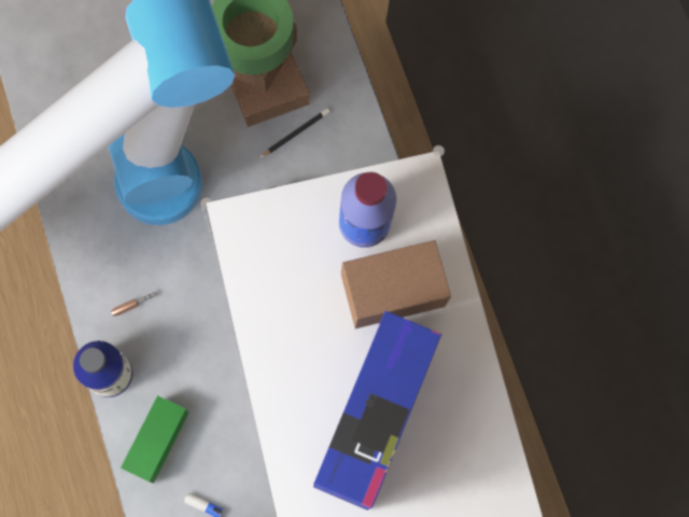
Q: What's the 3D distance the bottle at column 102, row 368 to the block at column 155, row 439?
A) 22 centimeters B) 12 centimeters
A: B
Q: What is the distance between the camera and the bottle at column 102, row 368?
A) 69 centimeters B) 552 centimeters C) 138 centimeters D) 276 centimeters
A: C
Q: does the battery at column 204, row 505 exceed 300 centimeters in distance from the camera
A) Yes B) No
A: B
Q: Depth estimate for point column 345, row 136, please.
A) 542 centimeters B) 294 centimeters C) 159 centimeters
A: C
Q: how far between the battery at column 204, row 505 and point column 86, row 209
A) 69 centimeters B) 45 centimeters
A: B
